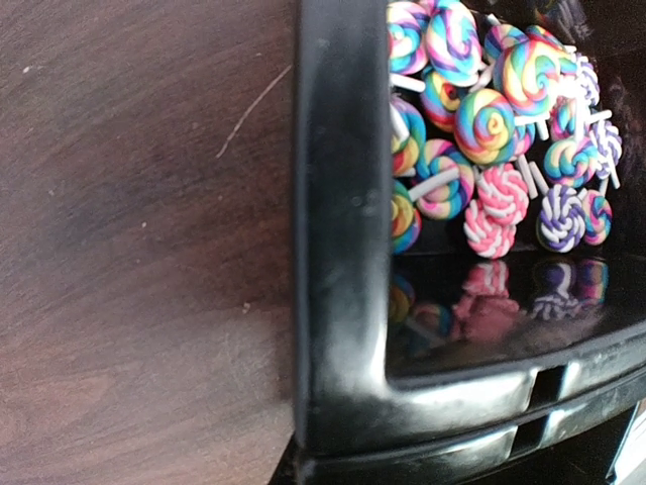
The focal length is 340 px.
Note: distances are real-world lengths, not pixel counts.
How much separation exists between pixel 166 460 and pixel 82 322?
0.080m

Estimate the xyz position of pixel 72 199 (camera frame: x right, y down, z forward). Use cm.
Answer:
(-10.0, -2.1, 10.4)

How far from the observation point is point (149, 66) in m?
0.100

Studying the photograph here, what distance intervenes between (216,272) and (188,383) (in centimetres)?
5.2

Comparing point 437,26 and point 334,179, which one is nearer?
point 334,179

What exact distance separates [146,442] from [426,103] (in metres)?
0.190

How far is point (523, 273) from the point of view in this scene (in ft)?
0.349

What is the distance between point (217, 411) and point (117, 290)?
0.067m

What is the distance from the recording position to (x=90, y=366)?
0.119 metres

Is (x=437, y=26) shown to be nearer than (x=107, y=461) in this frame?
Yes

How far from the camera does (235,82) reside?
0.352 ft

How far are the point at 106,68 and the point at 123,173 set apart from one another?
43mm

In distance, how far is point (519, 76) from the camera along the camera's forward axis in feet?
0.313

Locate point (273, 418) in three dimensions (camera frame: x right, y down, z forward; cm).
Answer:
(-2.6, 7.4, 13.8)

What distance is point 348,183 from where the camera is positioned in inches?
1.87

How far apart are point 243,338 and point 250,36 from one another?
0.377 feet

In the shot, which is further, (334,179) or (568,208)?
(568,208)

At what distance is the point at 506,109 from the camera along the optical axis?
0.326ft

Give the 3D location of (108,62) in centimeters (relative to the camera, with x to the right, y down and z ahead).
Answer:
(-8.4, -7.2, 9.6)

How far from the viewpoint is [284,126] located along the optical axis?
0.374ft

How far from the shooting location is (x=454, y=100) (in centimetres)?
10.5

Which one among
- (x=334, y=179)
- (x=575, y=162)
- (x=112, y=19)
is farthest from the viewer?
(x=575, y=162)

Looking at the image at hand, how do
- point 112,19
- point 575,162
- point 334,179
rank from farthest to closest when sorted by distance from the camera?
point 575,162 → point 112,19 → point 334,179
